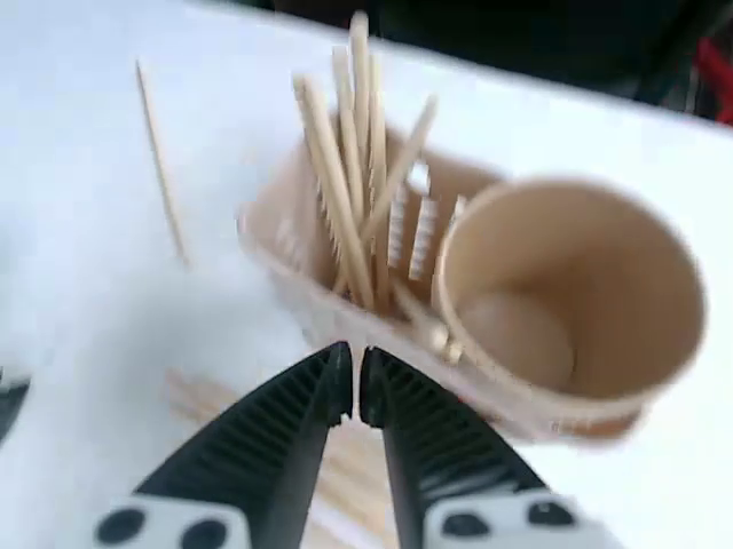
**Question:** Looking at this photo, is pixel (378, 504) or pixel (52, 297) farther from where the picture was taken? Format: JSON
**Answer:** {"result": "pixel (52, 297)"}

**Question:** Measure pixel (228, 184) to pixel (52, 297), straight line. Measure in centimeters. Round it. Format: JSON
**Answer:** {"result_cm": 14}

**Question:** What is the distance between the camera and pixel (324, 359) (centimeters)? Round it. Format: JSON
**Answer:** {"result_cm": 13}

